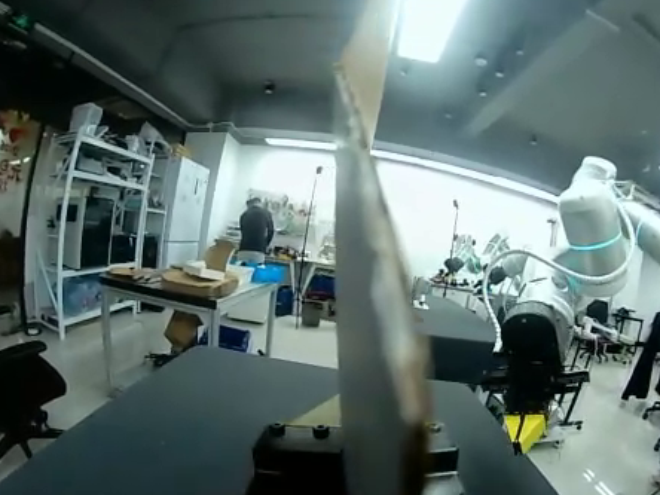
Which sits closer to the camera, the spot at pixel <248, 86> or the spot at pixel <411, 86>, in this frame? Looks like the spot at pixel <411, 86>.
Which sits closer to the camera, the spot at pixel <231, 83> or the spot at pixel <393, 186>, in this frame? Looks like the spot at pixel <231, 83>.
Which sits closer to the camera, the spot at pixel <146, 333> or the spot at pixel <183, 72>, in this frame? Looks like the spot at pixel <146, 333>.
